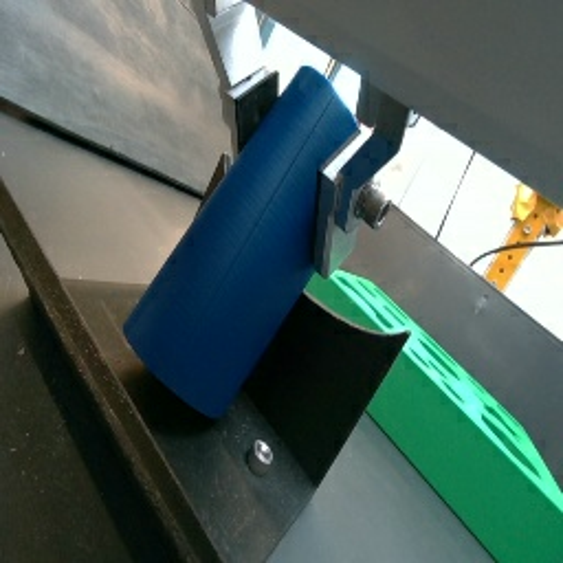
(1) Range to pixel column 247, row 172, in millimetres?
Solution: 123mm.
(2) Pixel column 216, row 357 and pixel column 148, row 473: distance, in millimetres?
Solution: 51mm.
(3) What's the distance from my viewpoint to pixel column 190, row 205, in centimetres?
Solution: 38.8cm.
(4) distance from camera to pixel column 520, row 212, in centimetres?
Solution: 54.1cm.
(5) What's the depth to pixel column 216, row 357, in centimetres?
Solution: 12.2cm.
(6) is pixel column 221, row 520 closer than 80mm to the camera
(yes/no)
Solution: No.
